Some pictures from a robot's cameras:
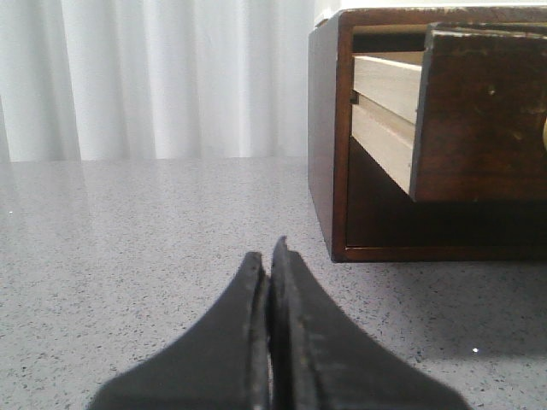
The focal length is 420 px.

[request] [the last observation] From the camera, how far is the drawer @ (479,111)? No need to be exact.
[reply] about 19 centimeters
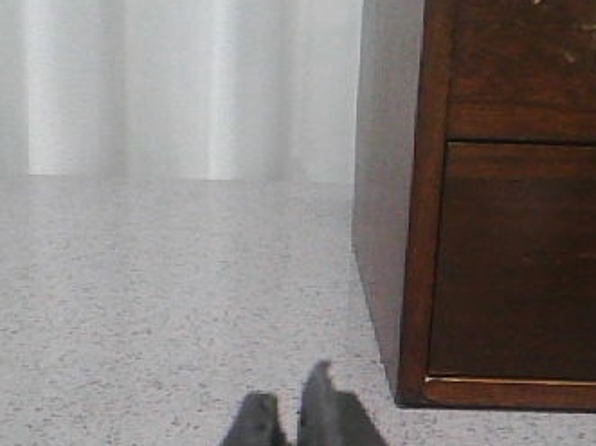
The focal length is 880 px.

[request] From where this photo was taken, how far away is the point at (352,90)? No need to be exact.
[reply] about 78 centimeters
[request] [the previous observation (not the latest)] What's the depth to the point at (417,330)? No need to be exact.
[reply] about 28 centimeters
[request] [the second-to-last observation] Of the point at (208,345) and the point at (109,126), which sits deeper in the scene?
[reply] the point at (109,126)
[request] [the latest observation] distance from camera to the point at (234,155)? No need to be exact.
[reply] about 79 centimeters
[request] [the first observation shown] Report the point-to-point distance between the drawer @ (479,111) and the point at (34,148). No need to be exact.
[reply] about 81 centimeters
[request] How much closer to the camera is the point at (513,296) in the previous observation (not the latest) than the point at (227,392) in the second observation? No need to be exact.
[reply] 7 centimeters
